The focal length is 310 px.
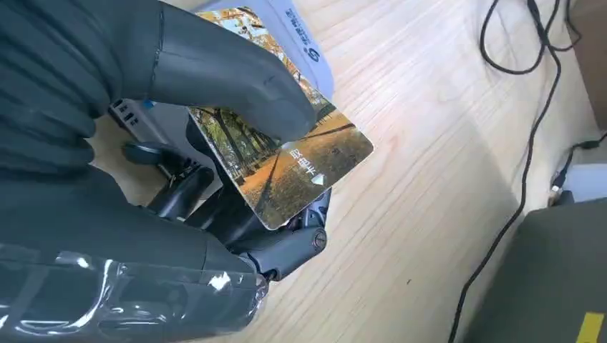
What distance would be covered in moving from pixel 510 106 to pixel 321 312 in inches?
14.29

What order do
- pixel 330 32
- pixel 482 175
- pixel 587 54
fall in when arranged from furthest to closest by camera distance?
pixel 587 54, pixel 482 175, pixel 330 32

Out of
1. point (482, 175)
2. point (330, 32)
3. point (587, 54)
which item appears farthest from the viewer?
point (587, 54)

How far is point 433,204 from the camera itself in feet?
1.009

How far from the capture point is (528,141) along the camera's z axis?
43.2 cm

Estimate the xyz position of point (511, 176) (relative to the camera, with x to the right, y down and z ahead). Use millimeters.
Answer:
(270, 4, 400)

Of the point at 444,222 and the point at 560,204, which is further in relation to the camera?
the point at 560,204

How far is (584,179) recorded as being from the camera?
0.457m

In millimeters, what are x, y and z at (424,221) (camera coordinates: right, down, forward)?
(116, 47, 299)

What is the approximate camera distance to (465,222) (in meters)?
0.341

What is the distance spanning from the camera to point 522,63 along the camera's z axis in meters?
0.421

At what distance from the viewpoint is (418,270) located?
295 mm

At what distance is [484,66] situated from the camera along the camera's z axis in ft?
1.188

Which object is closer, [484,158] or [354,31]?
[354,31]

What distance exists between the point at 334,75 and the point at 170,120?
0.421 ft

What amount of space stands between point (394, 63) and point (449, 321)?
271 mm

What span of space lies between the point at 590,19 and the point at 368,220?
56.1 centimetres

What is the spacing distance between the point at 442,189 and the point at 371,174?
10.3 cm

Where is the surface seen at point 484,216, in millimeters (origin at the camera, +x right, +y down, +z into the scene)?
(214, 51, 364)

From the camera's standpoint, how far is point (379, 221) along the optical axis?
0.265 meters

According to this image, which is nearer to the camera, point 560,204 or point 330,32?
point 330,32

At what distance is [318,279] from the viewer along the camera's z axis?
0.753 feet

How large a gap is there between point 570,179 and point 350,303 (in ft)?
1.472
